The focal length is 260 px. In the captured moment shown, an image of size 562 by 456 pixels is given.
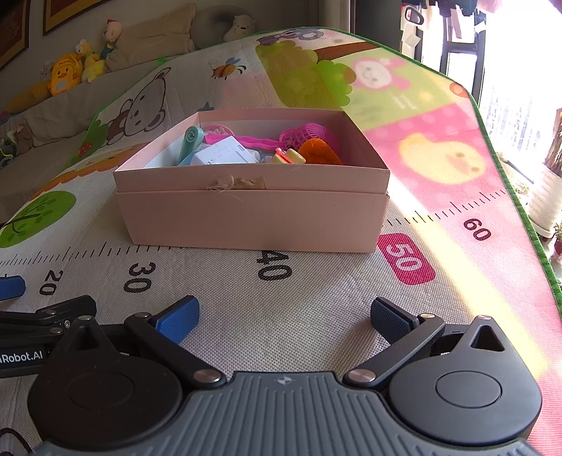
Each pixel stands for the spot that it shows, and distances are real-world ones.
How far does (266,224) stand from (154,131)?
1.716 ft

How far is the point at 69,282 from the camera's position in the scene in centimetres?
16.1

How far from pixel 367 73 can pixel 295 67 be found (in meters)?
0.139

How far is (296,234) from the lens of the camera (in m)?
0.182

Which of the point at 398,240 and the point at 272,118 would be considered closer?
the point at 398,240

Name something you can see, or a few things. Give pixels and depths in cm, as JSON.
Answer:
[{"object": "pink box", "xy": [253, 214], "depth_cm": 17.3}]

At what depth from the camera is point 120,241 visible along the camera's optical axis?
20.4cm

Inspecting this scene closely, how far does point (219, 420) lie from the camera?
4.2 cm

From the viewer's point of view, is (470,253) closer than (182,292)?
No

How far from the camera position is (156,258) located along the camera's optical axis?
7.37 inches

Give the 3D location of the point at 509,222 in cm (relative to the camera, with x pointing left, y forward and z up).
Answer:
(-23.6, 19.9, 1.5)

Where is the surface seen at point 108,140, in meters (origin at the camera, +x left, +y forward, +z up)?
(0.511, 0.595, 0.279)

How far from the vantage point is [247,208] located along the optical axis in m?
0.170

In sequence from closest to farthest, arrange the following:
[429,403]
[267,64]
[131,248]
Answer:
[429,403], [131,248], [267,64]

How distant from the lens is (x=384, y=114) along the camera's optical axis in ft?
1.225

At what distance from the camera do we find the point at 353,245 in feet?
0.611

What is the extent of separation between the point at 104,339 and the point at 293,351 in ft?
0.316

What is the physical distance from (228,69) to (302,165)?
1.506 ft
